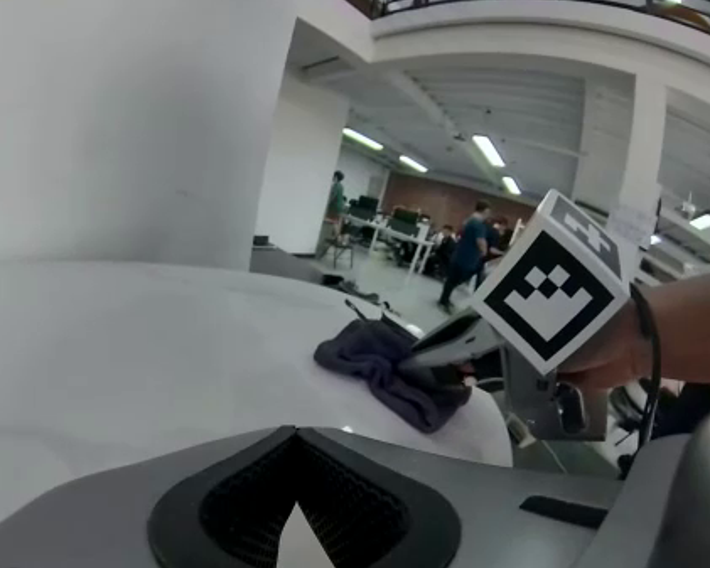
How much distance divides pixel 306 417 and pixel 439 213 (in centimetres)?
562.1

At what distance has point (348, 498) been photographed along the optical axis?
0.069m

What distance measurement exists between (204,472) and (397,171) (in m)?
5.890

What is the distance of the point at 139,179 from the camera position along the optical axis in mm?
319

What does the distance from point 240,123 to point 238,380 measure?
1.566ft

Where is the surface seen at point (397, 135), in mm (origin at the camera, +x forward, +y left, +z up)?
(4473, -856, 2703)

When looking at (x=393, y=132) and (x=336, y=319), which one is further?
(x=393, y=132)

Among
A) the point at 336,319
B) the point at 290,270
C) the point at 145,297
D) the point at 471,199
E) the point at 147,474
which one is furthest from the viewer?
the point at 471,199

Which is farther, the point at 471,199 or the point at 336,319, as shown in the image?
the point at 471,199

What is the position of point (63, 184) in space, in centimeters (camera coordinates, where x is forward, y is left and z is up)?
(22.2, 43.3, 17.2)

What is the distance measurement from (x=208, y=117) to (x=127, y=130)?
0.478 ft

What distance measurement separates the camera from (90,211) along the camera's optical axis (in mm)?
269

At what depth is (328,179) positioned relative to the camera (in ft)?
12.795

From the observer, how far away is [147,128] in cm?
29.9

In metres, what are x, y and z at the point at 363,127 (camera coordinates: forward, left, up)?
(4.254, -0.247, 2.768)

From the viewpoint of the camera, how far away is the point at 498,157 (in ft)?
12.551

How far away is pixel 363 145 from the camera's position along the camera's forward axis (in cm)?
443.3

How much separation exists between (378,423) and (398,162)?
5.611 meters

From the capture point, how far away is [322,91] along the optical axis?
319.6 centimetres

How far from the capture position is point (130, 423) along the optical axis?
0.106m

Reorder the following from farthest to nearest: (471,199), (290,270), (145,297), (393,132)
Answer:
(471,199) > (393,132) > (290,270) > (145,297)

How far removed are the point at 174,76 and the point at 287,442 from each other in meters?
0.537
